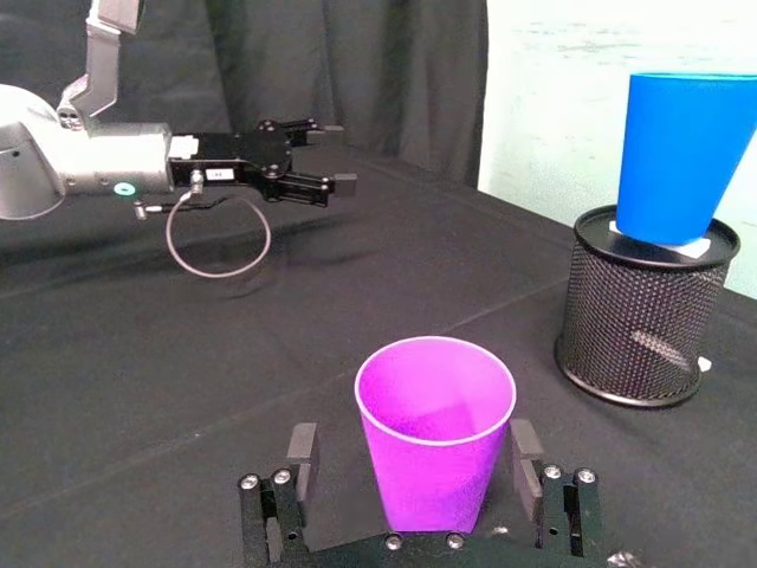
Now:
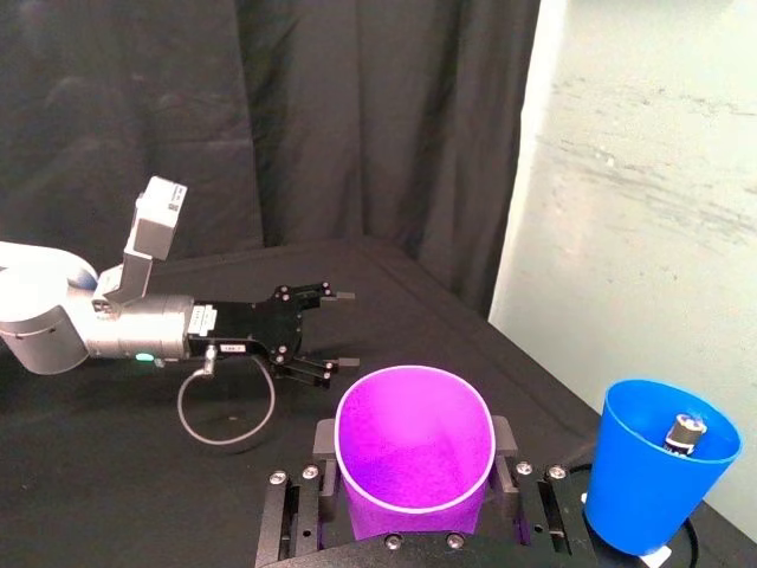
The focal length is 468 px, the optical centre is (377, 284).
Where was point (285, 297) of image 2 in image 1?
[270, 128]
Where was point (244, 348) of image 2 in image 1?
[232, 174]
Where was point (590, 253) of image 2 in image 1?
[570, 134]
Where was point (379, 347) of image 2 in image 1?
[370, 215]
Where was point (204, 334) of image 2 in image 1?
[187, 157]
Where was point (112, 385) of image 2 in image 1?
[92, 265]
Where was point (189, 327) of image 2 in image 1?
[170, 152]
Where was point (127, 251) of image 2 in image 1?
[90, 22]
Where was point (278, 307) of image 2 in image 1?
[264, 136]
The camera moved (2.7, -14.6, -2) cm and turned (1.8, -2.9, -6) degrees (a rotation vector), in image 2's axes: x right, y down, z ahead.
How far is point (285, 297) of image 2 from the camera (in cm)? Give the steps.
Match in image 1: (270, 128)
Lens distortion: small
With the camera's turn undone = (270, 128) rotated by (-1.8, 2.9, 6) degrees = (311, 137)
Shift in y = 137 − 297 = -160 px
Pixels from centre = 137 − 284 = -147 px
Depth = (focal length × move down − pixels from centre × move ahead) / shift = (468 × (-14.6) − (-147) × (-2)) / (-160) = (-6832.8 − 294) / (-160) = -7126.8 / (-160) = 44.5 cm
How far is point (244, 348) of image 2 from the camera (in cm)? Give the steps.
Match in image 1: (232, 174)
Lens distortion: small
With the camera's turn undone = (232, 174) rotated by (-1.8, 2.9, 6) degrees = (270, 178)
Shift in y = 178 − 348 = -170 px
Pixels from centre = 178 − 284 = -106 px
Depth = (focal length × move down − pixels from centre × move ahead) / shift = (468 × (-14.6) − (-106) × (-2)) / (-170) = (-6832.8 − 212) / (-170) = -7044.8 / (-170) = 41.4 cm
